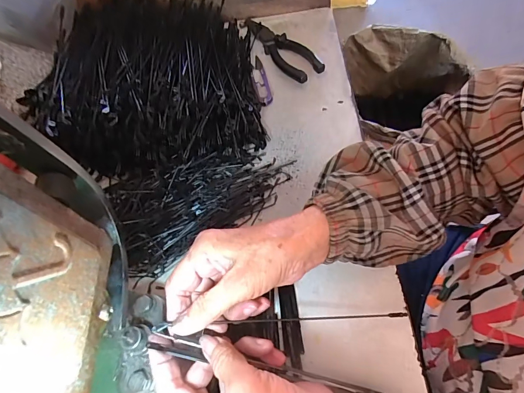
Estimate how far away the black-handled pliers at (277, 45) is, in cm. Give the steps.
Edge pixels: (248, 18), (318, 73)
True size across the view ~ 13.0 cm
Apparent size = sqrt((318 - 248)**2 + (73 - 18)**2) = 89 px
Focal length ~ 330 px
Depth = focal length * true size / apparent size = 330 * 13.0 / 89 = 48.2 cm
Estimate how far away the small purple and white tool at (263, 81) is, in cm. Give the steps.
Edge pixels: (254, 56), (268, 105)
True size across the view ~ 7.1 cm
Apparent size = sqrt((268 - 254)**2 + (105 - 56)**2) = 51 px
Depth = focal length * true size / apparent size = 330 * 7.1 / 51 = 45.9 cm
